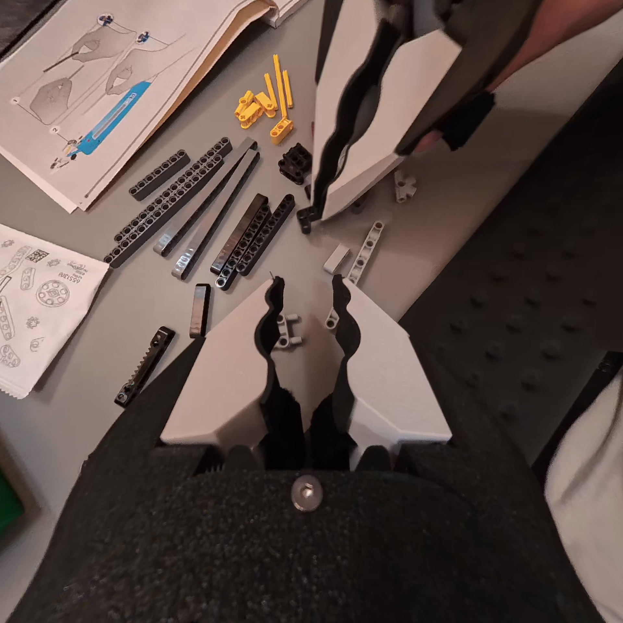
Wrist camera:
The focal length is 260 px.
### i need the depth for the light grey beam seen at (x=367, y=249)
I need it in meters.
0.184 meters

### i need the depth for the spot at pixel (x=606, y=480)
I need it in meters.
0.172 meters

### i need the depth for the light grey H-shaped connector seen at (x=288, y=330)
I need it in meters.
0.179 meters

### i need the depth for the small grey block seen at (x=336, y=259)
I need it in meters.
0.183 meters

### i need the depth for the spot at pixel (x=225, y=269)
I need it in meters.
0.184 meters

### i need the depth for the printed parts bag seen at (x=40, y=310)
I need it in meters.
0.178 meters

